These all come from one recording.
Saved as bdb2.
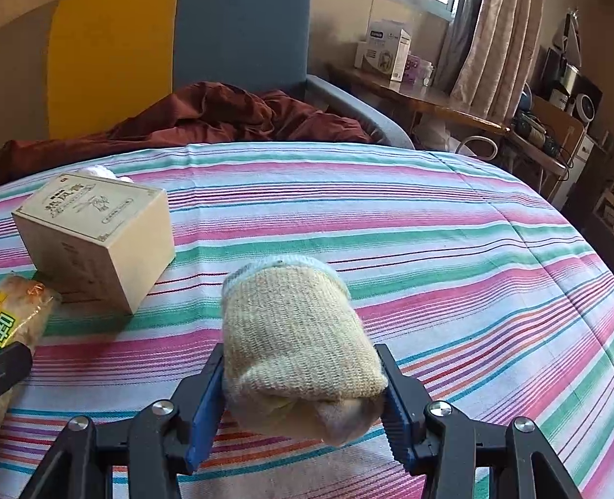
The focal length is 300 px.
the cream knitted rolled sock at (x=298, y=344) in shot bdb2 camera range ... 9.0 cm
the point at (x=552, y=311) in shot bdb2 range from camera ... 19.5 cm
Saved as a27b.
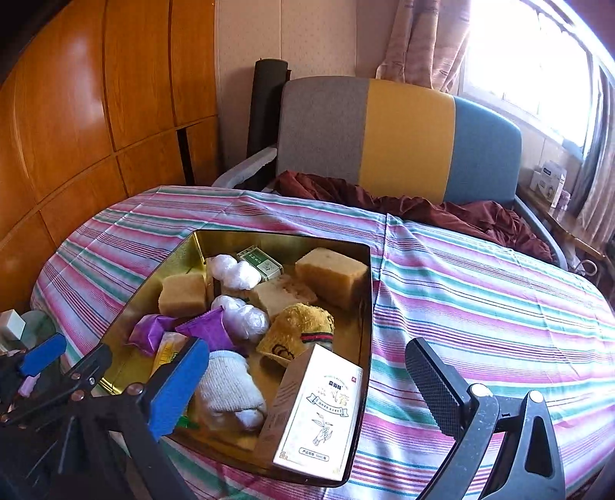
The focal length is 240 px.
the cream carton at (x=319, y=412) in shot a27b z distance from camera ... 13.7 cm
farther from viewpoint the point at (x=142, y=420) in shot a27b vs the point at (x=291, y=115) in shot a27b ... The point at (x=291, y=115) in shot a27b
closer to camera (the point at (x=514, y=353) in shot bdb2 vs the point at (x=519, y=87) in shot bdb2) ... The point at (x=514, y=353) in shot bdb2
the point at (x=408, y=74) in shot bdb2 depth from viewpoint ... 98.5 cm
